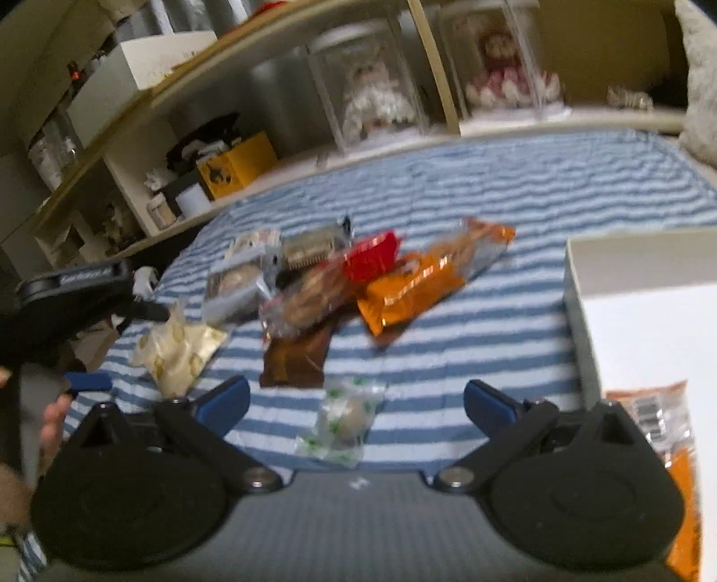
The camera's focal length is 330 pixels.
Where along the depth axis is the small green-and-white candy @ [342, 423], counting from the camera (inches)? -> ~7.2 inches
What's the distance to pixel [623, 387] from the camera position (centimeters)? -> ~14.6 centimeters
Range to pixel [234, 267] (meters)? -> ~0.312 meters
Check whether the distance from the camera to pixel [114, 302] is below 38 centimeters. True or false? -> True
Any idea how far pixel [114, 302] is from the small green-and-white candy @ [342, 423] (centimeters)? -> ~17.3 centimeters
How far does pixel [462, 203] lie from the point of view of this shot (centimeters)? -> ~31.9 centimeters
